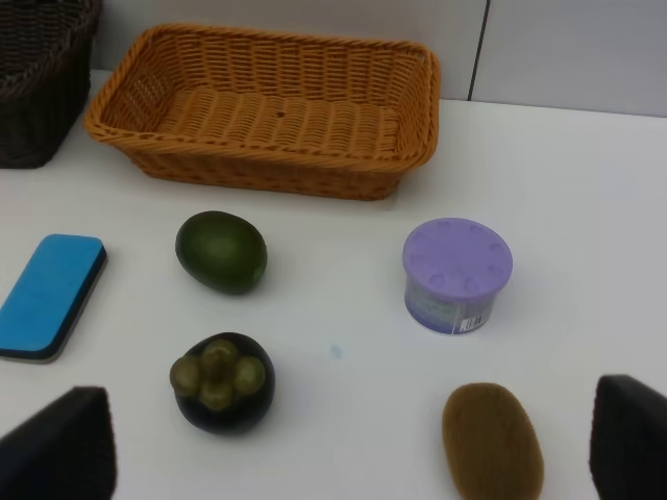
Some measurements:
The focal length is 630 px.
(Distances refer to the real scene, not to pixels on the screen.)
Going straight from pixel (200, 289) to pixel (105, 123) covers 17.7 centimetres.
Going straight from pixel (632, 411) to pixel (78, 79) covers 63.4 centimetres.
Going straight from pixel (571, 56) to pixel (207, 177) covers 37.4 centimetres.
The camera sees pixel (78, 79) at a depth of 62.7 centimetres.
From the viewpoint of this photo, pixel (200, 289) is 49.4 centimetres away.
